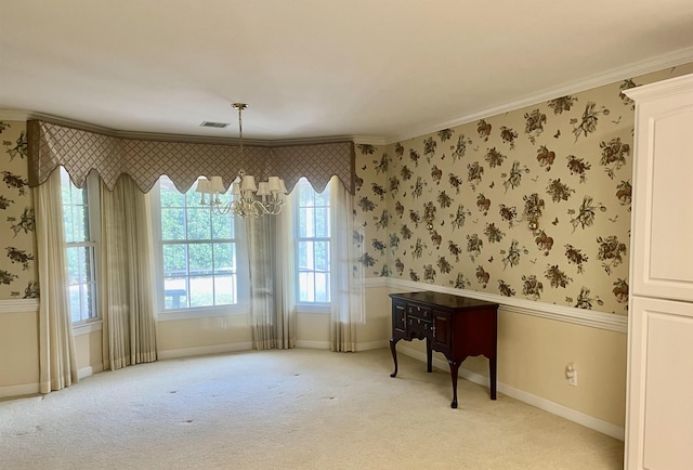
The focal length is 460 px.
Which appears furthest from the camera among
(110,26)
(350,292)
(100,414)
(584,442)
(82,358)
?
(350,292)

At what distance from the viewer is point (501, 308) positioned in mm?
3990

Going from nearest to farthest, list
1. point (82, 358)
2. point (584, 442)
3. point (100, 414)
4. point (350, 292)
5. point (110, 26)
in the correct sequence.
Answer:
point (110, 26), point (584, 442), point (100, 414), point (82, 358), point (350, 292)

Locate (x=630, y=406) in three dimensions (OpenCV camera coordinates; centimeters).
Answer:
(159, 96, 258)

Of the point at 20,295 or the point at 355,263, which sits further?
the point at 355,263

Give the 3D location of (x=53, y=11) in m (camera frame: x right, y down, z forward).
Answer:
(-1.33, -1.02, 2.09)

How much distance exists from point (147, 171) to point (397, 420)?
3.57 m

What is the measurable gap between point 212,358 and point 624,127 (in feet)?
14.6

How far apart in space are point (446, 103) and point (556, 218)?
129 centimetres

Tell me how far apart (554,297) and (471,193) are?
1.22m

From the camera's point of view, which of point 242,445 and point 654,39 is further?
point 242,445

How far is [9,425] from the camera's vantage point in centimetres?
346

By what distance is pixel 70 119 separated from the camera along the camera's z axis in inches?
168

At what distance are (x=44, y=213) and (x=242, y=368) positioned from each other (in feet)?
7.71

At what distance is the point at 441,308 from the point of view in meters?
3.83

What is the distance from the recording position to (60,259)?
167 inches

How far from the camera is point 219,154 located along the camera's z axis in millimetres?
5254

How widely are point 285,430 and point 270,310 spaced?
2362 mm

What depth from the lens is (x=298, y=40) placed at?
2.45m

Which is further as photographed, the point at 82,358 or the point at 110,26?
the point at 82,358

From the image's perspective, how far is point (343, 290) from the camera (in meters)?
5.40

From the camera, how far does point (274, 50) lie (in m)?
2.59

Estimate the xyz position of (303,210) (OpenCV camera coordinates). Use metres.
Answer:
(-0.53, -0.30, 5.66)
